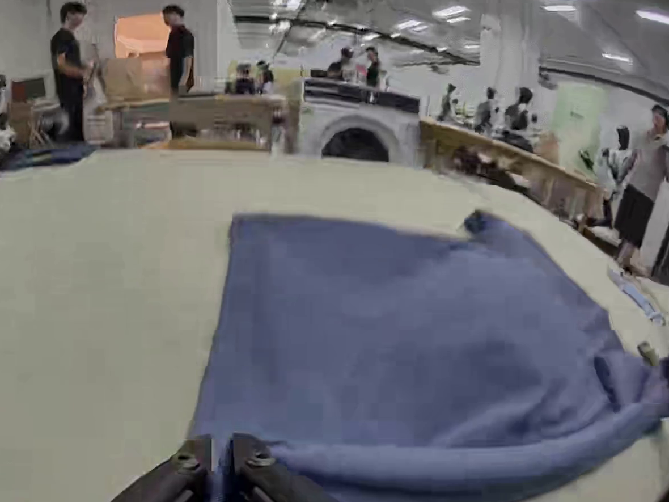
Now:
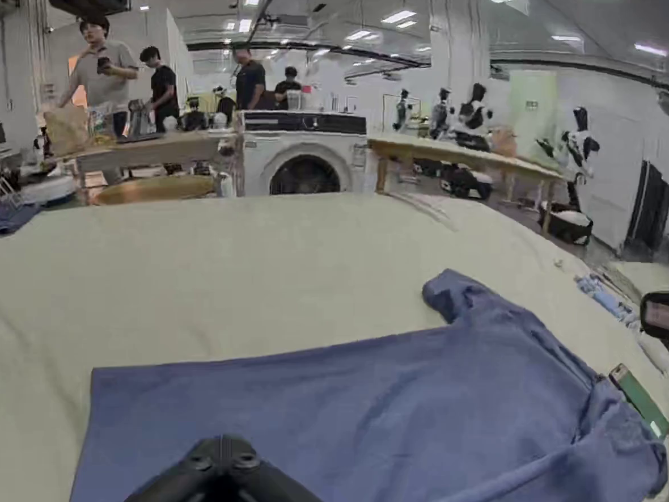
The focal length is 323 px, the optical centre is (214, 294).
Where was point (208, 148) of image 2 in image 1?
[261, 111]
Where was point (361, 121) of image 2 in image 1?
[415, 102]
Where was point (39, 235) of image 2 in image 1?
[102, 164]
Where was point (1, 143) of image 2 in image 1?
[42, 97]
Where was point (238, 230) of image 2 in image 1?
[305, 177]
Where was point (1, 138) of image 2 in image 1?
[41, 92]
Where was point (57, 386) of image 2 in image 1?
[154, 271]
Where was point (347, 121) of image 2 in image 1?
[402, 100]
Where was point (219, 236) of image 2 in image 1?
[288, 179]
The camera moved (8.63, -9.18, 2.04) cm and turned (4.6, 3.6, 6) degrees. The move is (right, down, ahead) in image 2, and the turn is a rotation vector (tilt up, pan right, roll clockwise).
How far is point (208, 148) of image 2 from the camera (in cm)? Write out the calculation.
Match in image 1: (261, 111)
Lens distortion: too large to triangulate
Depth by eye ≈ 143.2 cm
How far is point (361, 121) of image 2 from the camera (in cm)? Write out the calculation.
Match in image 1: (415, 102)
Lens distortion: too large to triangulate
Depth by eye ≈ 123.8 cm
